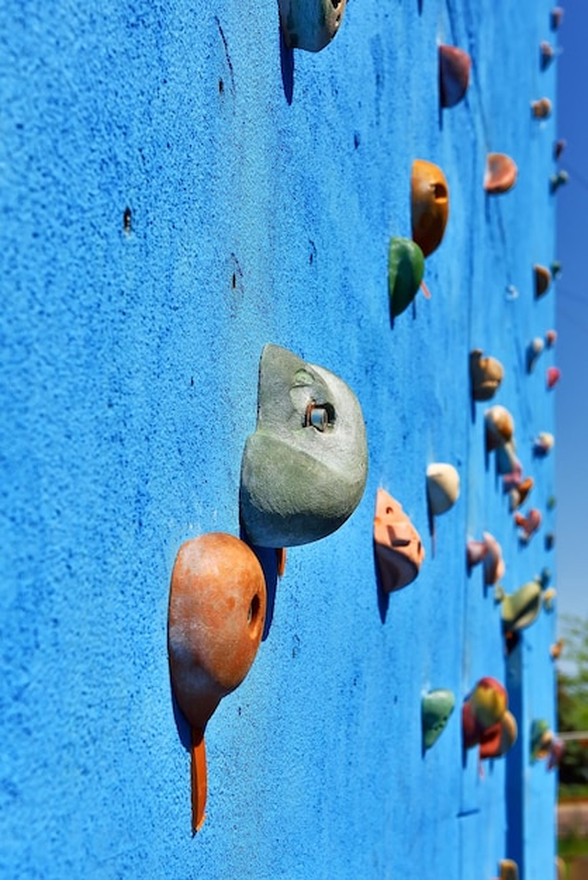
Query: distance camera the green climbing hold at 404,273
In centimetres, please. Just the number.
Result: 206.7
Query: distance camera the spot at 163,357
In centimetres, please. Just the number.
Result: 138.5
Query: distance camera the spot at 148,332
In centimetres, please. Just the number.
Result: 136.3
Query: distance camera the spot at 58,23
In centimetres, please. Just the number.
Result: 126.0
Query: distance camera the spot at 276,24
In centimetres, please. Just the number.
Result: 160.9
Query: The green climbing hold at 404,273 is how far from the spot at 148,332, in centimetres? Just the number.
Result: 75.5
